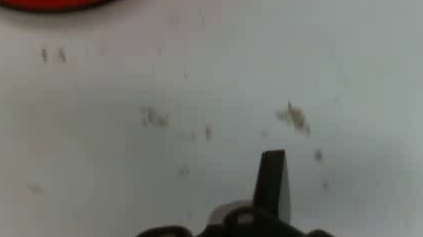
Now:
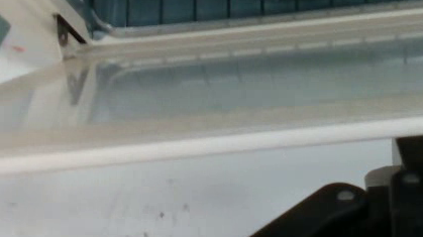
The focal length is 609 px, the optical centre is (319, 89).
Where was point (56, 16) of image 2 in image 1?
out of view
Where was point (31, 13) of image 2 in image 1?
out of view
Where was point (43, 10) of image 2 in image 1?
out of view
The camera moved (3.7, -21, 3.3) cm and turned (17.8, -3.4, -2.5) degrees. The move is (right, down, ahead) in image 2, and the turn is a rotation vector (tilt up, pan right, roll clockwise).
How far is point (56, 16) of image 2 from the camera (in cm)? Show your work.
In image 1: out of view, so can't triangulate
Depth ≈ 38.5 cm
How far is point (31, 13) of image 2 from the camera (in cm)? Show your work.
In image 1: out of view, so can't triangulate
Depth ≈ 37.3 cm
